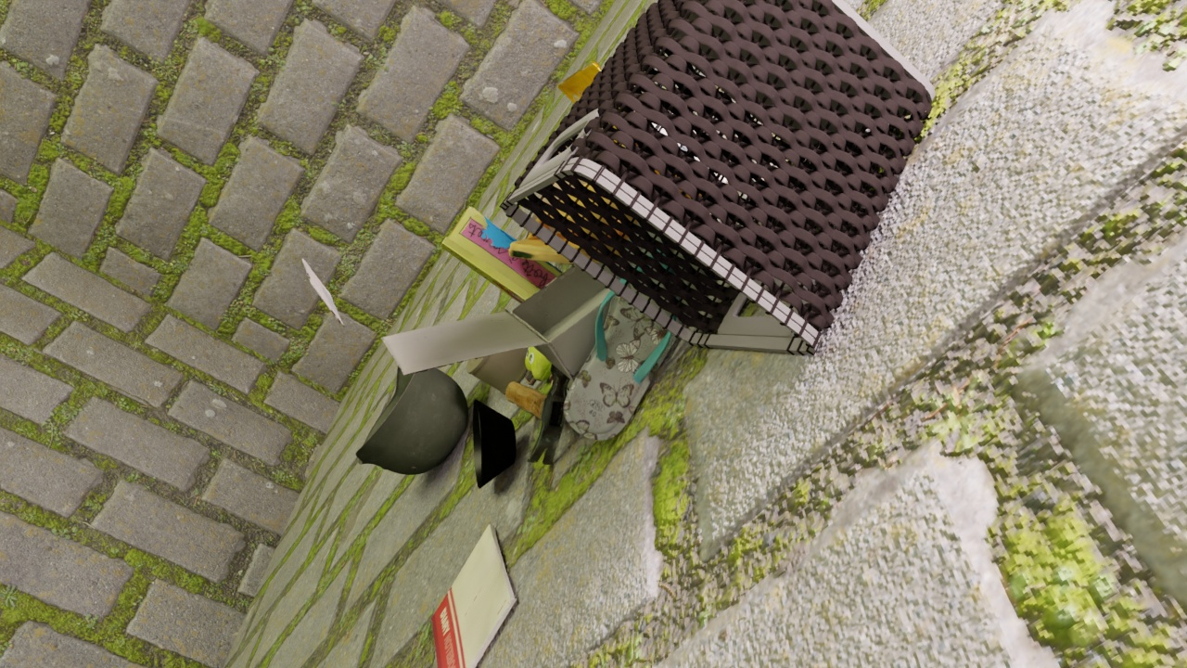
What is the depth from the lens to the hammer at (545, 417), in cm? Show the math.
Opposite edges: (554, 376), (553, 460)
Real size across the view ≈ 11.6 cm
Size in pixels = √((554 - 553)² + (460 - 376)²) = 84 px
Focal length ≈ 850 px
Depth = focal length × real size / size in pixels = 850 × 11.6 / 84 = 117.4 cm
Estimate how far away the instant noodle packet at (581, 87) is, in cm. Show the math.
Opposite edges: (550, 145), (728, 182)
Real size across the view ≈ 23.0 cm
Size in pixels = √((728 - 550)² + (182 - 145)²) = 182 px
Depth = focal length × real size / size in pixels = 850 × 23.0 / 182 = 107.4 cm
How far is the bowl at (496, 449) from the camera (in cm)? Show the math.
Opposite edges: (476, 399), (483, 486)
Real size across the view ≈ 12.1 cm
Size in pixels = √((483 - 476)² + (486 - 399)²) = 87 px
Depth = focal length × real size / size in pixels = 850 × 12.1 / 87 = 118.2 cm
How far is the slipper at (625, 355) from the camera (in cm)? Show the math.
Opposite edges: (642, 312), (574, 433)
Real size across the view ≈ 14.7 cm
Size in pixels = √((642 - 574)² + (433 - 312)²) = 139 px
Depth = focal length × real size / size in pixels = 850 × 14.7 / 139 = 89.9 cm
